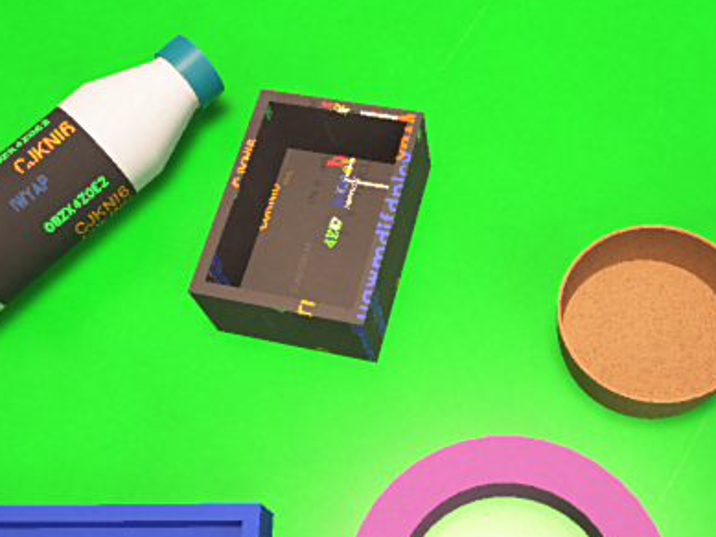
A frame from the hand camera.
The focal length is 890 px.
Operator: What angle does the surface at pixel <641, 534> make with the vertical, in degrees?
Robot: approx. 90°
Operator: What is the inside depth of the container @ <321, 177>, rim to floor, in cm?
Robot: approx. 3.3 cm
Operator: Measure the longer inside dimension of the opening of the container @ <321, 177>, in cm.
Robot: approx. 8.2 cm
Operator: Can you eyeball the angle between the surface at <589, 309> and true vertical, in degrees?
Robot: approx. 90°
